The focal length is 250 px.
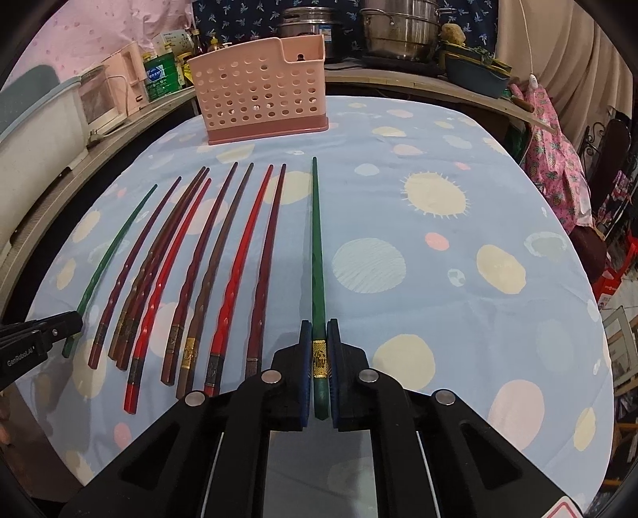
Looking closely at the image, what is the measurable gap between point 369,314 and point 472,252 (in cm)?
9.8

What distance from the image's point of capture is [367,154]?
25.4 centimetres

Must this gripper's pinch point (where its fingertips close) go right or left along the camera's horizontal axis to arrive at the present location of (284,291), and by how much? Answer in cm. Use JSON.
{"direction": "left", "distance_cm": 2.4}

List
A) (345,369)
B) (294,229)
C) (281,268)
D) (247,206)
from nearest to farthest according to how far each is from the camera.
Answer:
(345,369)
(281,268)
(294,229)
(247,206)

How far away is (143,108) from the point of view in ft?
1.59

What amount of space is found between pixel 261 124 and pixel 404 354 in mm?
329

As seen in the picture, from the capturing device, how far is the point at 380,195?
207 millimetres

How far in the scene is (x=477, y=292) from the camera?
0.14 m

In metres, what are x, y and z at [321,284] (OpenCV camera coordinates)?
(0.000, 0.010, 0.150)

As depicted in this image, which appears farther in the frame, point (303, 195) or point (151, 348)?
point (303, 195)

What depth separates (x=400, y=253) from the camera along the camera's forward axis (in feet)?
0.55

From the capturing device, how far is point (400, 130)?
301 millimetres

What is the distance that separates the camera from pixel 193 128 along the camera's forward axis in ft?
1.29

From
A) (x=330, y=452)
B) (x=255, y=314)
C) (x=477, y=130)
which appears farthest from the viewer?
(x=477, y=130)

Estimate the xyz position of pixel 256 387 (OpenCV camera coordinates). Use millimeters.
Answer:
(-19, 35, 64)

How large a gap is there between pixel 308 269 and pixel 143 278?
0.14m

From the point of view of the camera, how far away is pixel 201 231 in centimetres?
19.7

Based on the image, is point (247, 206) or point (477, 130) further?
point (477, 130)

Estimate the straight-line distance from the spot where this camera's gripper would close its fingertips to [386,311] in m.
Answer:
0.04

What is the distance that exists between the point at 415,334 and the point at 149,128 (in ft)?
2.02

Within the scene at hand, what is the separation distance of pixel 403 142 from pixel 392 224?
160mm

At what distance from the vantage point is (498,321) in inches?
5.04

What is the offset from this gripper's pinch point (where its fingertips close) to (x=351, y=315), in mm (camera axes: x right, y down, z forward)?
(17, -9, 13)

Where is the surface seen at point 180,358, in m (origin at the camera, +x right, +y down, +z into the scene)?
(-0.088, 0.057, 0.130)

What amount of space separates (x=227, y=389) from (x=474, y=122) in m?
0.56

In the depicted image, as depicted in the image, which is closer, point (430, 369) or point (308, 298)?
point (430, 369)

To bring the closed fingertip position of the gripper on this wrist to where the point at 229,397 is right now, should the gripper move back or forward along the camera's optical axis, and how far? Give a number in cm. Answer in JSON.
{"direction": "back", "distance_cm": 6.4}
